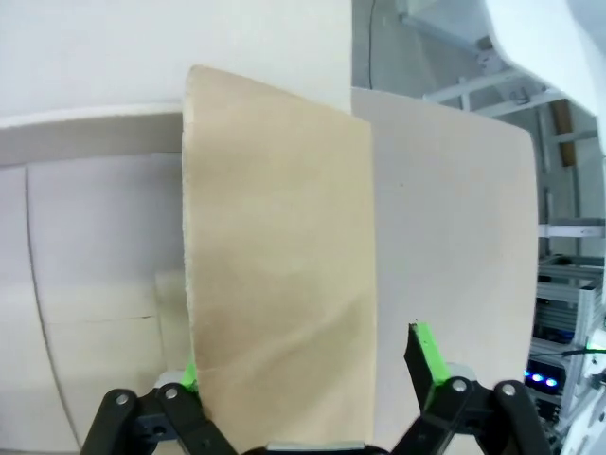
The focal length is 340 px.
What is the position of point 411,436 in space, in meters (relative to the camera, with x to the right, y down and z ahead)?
(0.030, 0.057, 0.082)

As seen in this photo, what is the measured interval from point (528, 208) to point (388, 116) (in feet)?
0.960

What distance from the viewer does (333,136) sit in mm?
171

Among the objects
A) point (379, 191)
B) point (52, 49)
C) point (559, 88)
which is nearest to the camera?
point (52, 49)

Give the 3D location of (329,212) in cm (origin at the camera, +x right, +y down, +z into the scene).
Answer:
(1.3, -1.1, 16.9)

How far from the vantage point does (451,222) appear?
1.207ft

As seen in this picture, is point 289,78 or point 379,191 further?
point 379,191

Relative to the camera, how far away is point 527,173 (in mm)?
444

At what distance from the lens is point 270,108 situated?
14.5 centimetres

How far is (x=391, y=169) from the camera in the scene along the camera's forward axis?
13.00 inches

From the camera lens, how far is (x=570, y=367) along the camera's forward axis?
1.014m

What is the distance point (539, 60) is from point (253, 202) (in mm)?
670

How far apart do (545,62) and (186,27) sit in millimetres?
694

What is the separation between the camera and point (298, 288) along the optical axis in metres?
0.158

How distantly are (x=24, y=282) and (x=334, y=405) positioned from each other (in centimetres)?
23.8

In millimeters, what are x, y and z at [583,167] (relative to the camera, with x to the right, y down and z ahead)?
(1918, -463, 1763)

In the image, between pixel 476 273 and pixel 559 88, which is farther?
pixel 559 88

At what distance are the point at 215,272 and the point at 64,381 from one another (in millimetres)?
203

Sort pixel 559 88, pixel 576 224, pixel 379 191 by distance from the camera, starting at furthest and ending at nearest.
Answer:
pixel 576 224 > pixel 559 88 > pixel 379 191

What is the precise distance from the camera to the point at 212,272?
0.129 meters

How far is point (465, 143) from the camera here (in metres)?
0.378

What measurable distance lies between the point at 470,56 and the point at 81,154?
1886 millimetres
